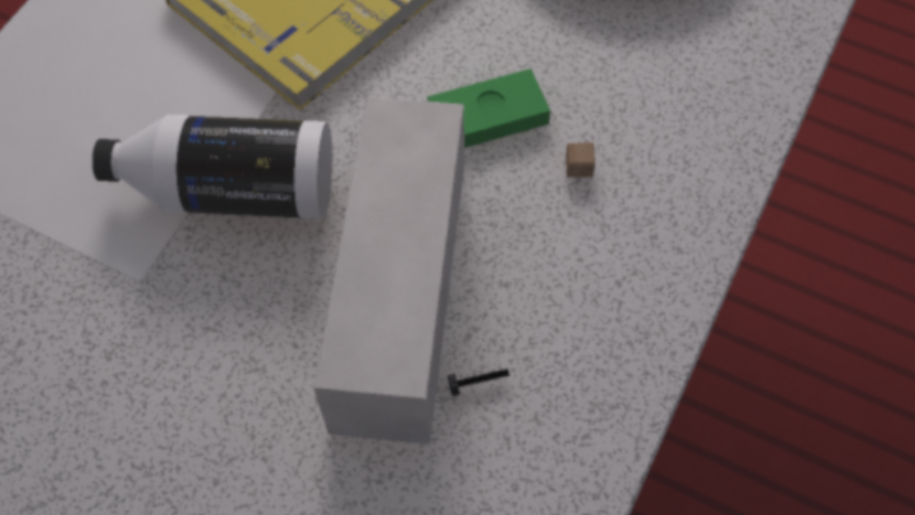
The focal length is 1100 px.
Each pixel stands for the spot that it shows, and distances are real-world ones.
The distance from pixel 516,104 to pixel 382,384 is 27.0 cm.
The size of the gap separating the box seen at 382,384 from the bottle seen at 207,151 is 2.6 cm.
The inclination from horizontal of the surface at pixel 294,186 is 53°.
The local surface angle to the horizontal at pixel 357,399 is 89°.
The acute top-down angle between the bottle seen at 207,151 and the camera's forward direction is 86°.
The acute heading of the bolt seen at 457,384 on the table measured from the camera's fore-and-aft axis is 77°.
